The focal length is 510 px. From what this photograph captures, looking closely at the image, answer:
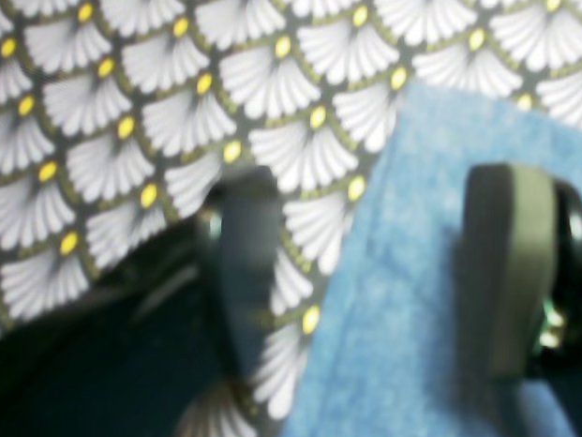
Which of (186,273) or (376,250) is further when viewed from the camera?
(376,250)

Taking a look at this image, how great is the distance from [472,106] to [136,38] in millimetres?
117

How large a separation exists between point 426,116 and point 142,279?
0.327 feet

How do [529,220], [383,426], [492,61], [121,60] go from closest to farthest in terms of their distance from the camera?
[529,220] → [383,426] → [492,61] → [121,60]

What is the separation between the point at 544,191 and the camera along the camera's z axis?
0.272 ft

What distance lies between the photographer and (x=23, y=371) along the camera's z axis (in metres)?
0.06

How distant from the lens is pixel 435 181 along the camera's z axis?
0.14m

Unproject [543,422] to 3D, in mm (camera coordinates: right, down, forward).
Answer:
(60, 49, 112)

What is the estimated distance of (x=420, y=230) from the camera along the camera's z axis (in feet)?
0.45

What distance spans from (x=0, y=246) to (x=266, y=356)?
0.301 feet

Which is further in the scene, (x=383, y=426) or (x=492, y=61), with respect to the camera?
(x=492, y=61)

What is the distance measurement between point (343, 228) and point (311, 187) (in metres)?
0.02

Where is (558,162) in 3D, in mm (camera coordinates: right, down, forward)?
(75, -16, 133)

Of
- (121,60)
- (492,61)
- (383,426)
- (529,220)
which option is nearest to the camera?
(529,220)

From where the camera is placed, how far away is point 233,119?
16.6 cm

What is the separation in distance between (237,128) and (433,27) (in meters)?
0.07

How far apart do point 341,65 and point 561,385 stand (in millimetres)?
118

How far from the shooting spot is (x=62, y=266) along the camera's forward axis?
163 mm

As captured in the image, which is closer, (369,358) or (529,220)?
(529,220)

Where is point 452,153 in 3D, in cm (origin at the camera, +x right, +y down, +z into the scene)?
(4.7, -1.9, 14.2)

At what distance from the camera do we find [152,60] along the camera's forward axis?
0.18m

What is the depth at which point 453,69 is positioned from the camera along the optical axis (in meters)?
0.15

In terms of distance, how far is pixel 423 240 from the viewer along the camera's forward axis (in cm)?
13.6
